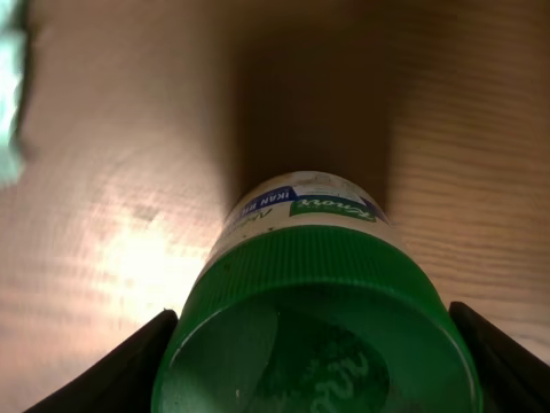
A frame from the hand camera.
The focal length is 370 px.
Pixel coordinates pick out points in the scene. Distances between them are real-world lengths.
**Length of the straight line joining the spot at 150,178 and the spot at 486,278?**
roughly 15.7 centimeters

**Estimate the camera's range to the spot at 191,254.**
It's 15.4 centimeters away.

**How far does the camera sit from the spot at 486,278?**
17.0 centimeters or so.

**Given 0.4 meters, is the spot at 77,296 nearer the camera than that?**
yes

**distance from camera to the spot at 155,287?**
Roughly 15.7 centimeters from the viewpoint.

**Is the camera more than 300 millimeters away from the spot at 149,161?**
no

